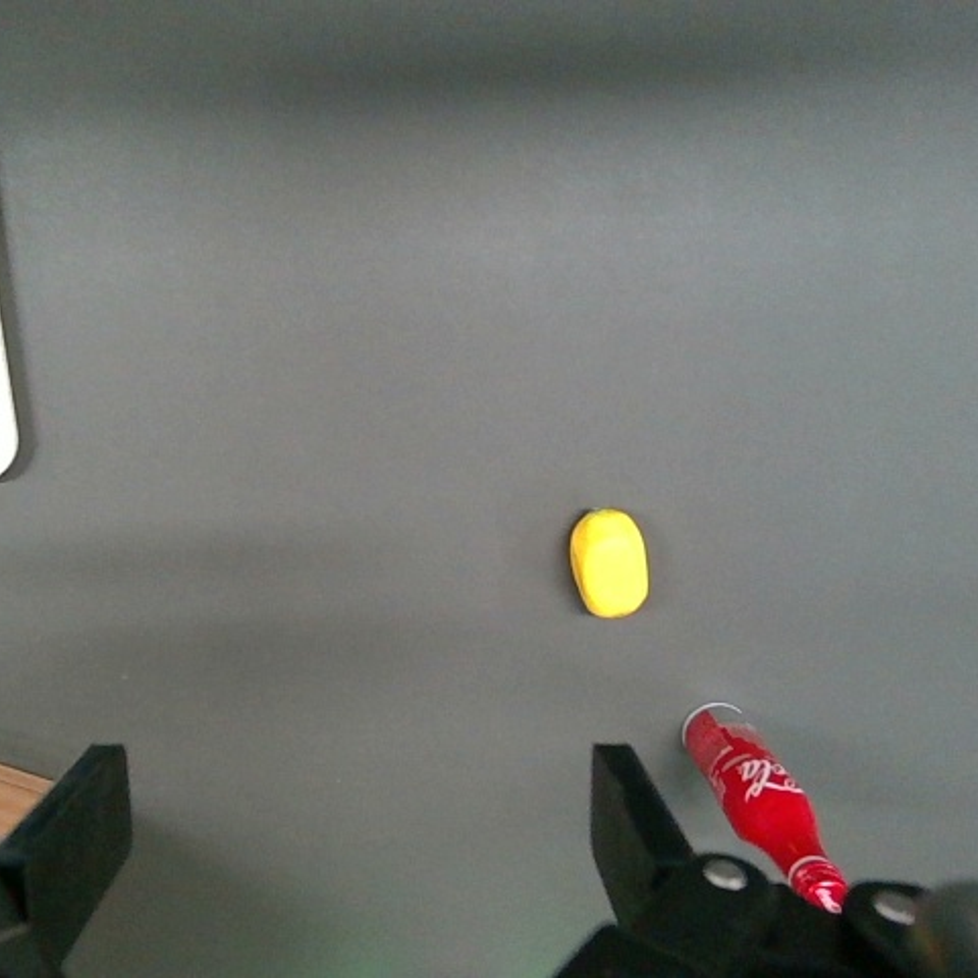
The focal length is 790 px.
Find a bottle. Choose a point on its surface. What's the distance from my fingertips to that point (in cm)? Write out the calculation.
Where the fingertips would meet: at (351, 760), depth: about 15.5 cm
Bottle: at (765, 803), depth: about 49.5 cm
Ahead = object depth - fingertip depth = 49.5 - 15.5 = 34.0 cm
Right of the fingertips: about 24.1 cm
Down from the fingertips: about 14.6 cm
Distance = sqrt(ahead^2 + right^2 + down^2) = sqrt(34.0^2 + 24.1^2 + 14.6^2) = 44.2 cm
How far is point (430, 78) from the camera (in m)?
0.52
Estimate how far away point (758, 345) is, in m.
0.56
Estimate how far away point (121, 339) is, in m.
0.56
